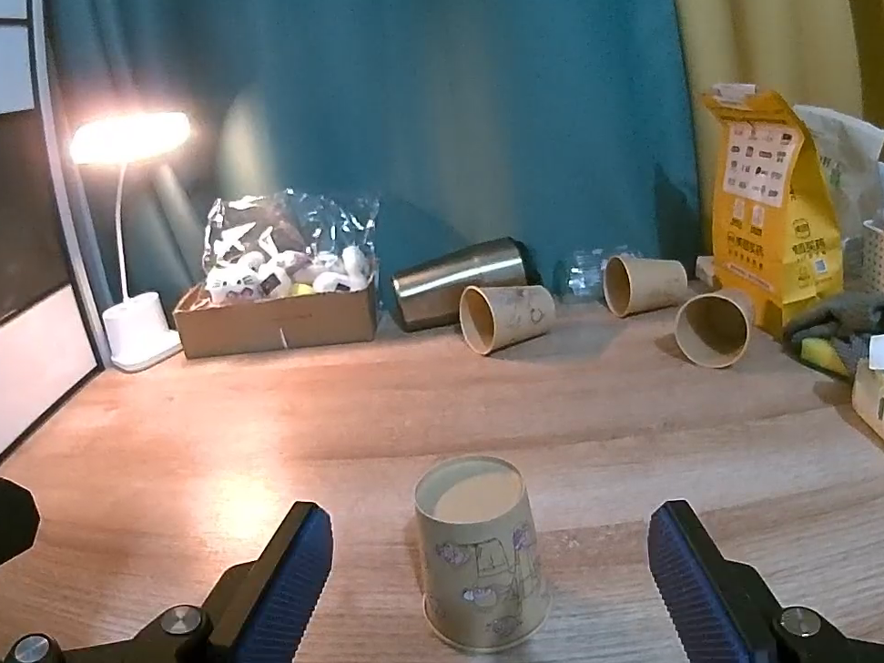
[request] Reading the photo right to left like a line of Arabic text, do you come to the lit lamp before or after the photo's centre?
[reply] after
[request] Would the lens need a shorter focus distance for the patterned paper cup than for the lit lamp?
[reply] yes
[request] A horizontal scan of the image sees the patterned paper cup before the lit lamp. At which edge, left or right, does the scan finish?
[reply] left
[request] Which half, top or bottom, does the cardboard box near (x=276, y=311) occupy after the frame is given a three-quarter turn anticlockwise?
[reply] top
